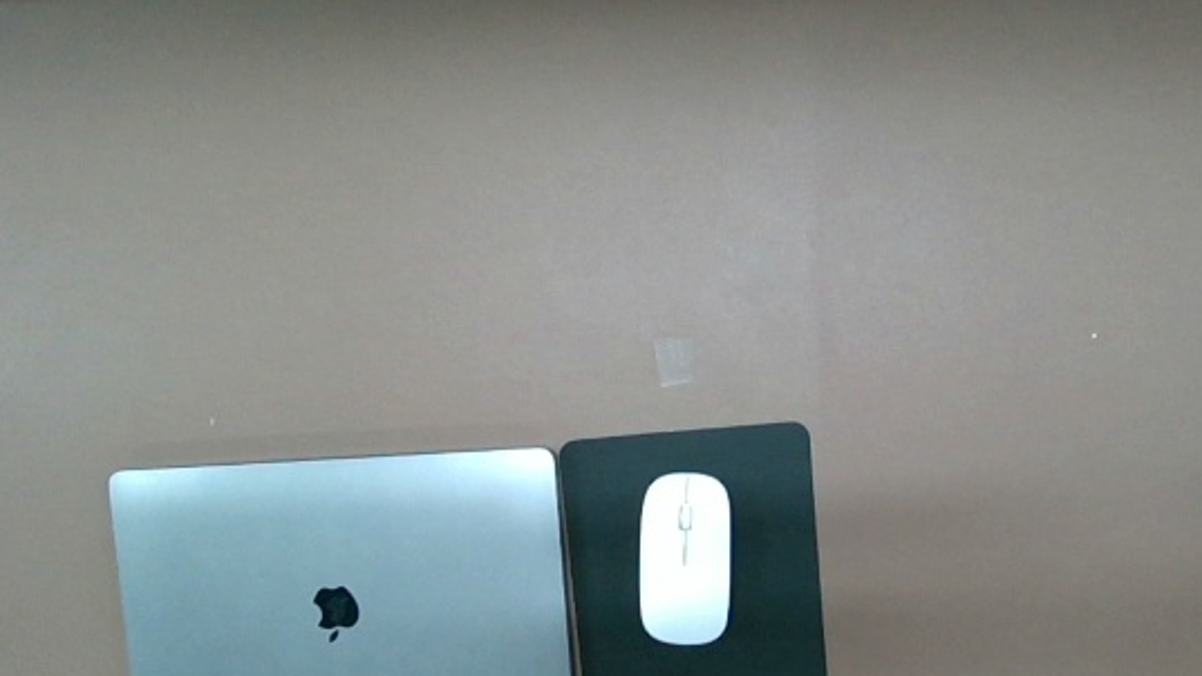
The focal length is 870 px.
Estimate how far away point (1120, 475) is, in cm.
55.7
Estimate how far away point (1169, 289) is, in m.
0.545
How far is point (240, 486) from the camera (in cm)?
57.1
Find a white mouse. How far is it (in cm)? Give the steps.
Position in the image: (688, 507)
Edge pixels: (686, 473), (686, 645)
Span in the image = 645 - 473 = 172 px
Physical span: about 11.4 cm
Depth = focal length * physical span / span in the image = 870 * 11.4 / 172 = 57.7 cm
